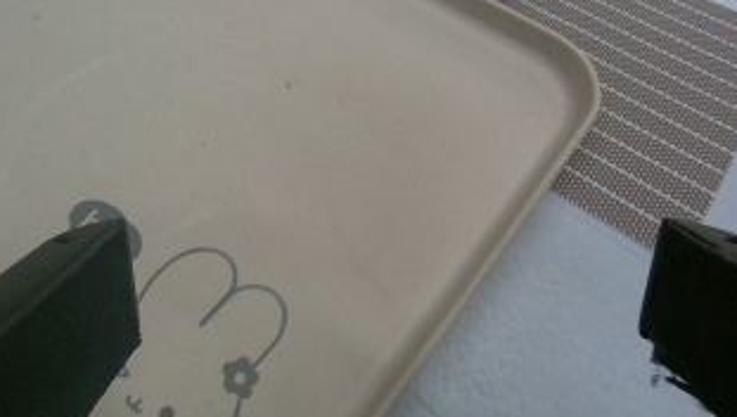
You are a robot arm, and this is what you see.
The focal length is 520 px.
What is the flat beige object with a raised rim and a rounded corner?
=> It is a tray.
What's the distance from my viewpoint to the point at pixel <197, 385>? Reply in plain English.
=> Looks like 15.7 centimetres.
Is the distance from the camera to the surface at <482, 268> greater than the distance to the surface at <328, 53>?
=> Nope.
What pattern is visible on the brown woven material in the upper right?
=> Thin, pale parallel stripes
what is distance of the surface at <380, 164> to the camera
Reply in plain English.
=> Around 20.1 centimetres.
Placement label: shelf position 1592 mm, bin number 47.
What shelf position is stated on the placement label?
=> The stated shelf position is 1592 mm.
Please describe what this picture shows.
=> The picture shows a beige tray with a grey cartoon drawing on it, resting on a pale surface beside a woven mat, with two dark gripper fingers at the edges of the view.
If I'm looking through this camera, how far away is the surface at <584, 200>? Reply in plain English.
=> 20.2 centimetres from the camera.
